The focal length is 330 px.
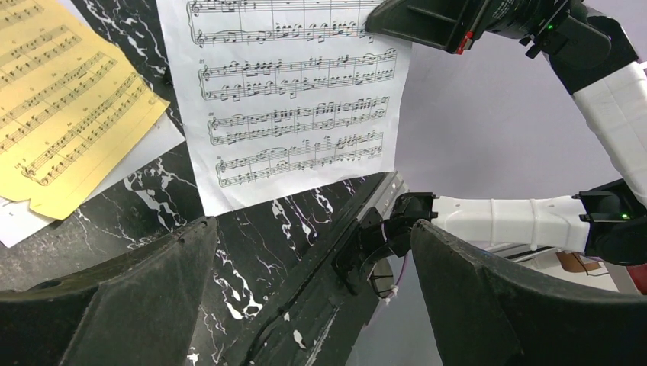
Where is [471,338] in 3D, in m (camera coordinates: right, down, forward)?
(0.044, 0.043, 0.093)

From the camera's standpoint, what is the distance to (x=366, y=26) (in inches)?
10.46

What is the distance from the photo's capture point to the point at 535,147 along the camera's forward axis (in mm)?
668

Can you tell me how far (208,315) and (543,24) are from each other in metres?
0.452

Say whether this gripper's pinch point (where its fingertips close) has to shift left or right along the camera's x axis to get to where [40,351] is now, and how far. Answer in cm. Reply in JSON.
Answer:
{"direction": "left", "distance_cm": 4.7}

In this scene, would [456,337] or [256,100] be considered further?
[256,100]

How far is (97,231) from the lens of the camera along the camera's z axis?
30.7 cm

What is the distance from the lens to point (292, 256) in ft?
1.559

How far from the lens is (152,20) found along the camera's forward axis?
17.95 inches

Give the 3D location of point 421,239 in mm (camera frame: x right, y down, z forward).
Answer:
(43, 22, 137)

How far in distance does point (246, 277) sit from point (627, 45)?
17.95 inches

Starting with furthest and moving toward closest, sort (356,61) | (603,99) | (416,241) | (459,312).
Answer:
(603,99) > (356,61) > (416,241) > (459,312)

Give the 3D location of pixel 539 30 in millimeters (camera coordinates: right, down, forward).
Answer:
(221, -156, 324)

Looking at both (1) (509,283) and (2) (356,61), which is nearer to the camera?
(1) (509,283)

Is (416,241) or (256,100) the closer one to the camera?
(416,241)

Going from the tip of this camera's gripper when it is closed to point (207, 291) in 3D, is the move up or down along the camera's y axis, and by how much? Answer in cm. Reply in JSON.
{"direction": "down", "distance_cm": 9.9}

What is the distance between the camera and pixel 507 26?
12.39 inches

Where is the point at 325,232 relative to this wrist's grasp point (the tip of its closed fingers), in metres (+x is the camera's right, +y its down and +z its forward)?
(0.015, 0.060, 0.398)

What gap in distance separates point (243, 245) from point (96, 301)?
1.174 feet

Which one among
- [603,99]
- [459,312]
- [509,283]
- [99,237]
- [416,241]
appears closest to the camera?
[509,283]

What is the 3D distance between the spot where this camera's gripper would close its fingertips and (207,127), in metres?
0.156

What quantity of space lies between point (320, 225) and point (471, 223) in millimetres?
230

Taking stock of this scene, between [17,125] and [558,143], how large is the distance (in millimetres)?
828

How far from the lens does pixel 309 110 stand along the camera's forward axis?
29.1 centimetres

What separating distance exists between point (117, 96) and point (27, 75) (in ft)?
0.249

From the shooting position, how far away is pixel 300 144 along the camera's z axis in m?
0.308

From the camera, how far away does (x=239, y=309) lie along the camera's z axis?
14.99 inches
